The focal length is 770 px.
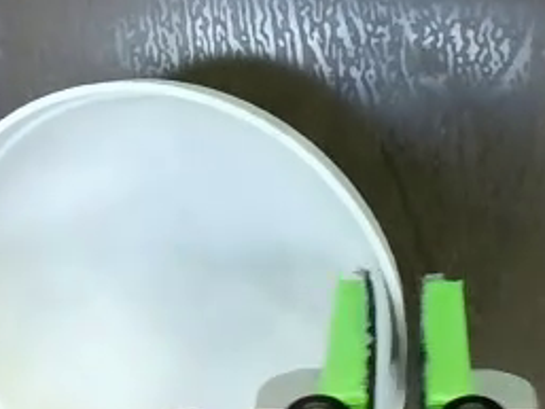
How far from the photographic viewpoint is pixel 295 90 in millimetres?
196

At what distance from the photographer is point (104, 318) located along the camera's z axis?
0.602 feet

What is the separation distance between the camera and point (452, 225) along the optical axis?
0.654 ft

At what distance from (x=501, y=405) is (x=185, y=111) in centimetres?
8.9

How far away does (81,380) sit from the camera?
7.25 inches

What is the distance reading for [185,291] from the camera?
0.595 feet

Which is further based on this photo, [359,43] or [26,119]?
[359,43]

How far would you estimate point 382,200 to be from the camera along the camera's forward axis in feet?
0.658

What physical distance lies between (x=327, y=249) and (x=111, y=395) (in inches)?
2.67

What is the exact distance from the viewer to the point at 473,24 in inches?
7.24

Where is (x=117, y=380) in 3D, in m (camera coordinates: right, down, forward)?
(-0.039, 0.044, 0.186)

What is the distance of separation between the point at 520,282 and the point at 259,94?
3.42 inches

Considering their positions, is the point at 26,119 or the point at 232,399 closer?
the point at 26,119

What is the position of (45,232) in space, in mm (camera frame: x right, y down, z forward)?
(-53, 7, 174)

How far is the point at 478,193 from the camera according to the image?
19.6 cm

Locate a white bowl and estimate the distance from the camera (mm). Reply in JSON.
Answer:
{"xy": [121, 270], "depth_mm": 180}

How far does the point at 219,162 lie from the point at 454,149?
0.066 metres
